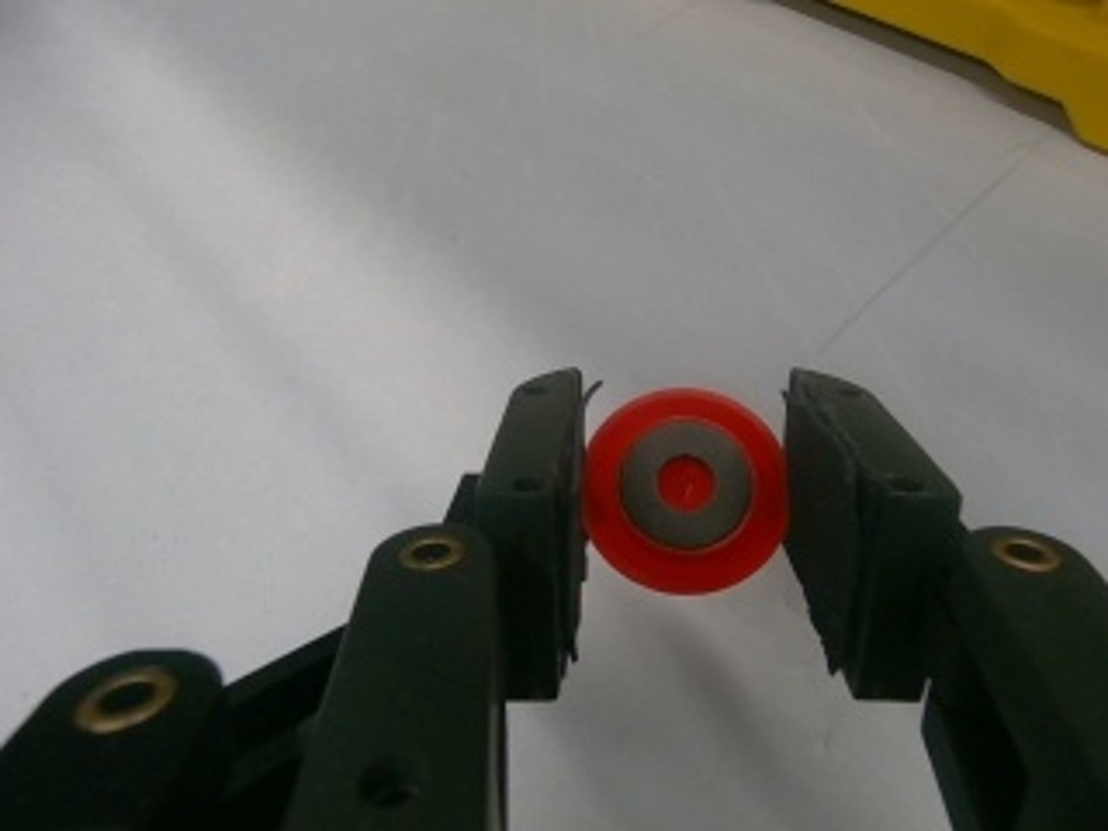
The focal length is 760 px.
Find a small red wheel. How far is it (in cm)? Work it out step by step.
Pixel: (683, 510)
Opposite edges: (685, 389), (685, 593)
Size in pixels = 593 - 389 = 204 px
Actual size: about 2.4 cm
Distance from the camera = focal length * actual size / size in pixels = 760 * 2.4 / 204 = 8.9 cm
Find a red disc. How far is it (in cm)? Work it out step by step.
Pixel: (669, 569)
Opposite edges: (685, 389), (685, 593)
Size in pixels = 593 - 389 = 204 px
Actual size: about 2.4 cm
Distance from the camera = focal length * actual size / size in pixels = 760 * 2.4 / 204 = 8.9 cm
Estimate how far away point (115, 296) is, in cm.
19.1
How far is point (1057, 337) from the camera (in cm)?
16.4
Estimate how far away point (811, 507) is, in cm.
8.7
